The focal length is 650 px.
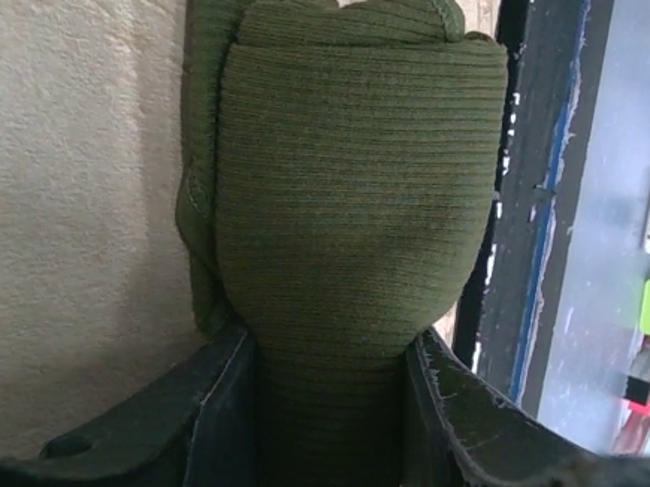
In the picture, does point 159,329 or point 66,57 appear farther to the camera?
point 159,329

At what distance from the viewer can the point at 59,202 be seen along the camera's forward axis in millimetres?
106

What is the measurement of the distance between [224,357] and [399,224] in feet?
0.120

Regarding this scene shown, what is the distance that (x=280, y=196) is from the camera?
0.111 meters

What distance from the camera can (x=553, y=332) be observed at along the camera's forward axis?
0.374 metres

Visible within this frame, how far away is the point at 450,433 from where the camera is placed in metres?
0.077

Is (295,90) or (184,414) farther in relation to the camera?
(295,90)

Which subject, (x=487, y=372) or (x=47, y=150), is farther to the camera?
(x=487, y=372)

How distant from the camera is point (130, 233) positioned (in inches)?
4.69

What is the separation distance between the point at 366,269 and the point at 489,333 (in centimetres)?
19.8

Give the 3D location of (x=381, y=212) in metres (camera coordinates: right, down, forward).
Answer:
(0.010, -0.005, 0.109)

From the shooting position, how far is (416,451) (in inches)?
2.74

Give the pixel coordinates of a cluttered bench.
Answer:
(640,94)

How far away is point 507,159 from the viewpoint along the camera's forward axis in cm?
26.3

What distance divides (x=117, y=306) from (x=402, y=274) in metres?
0.052

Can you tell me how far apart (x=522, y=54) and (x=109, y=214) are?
0.638ft

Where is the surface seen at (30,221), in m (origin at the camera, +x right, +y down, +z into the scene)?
(-0.046, -0.003, 0.103)

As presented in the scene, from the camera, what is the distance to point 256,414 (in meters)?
0.104
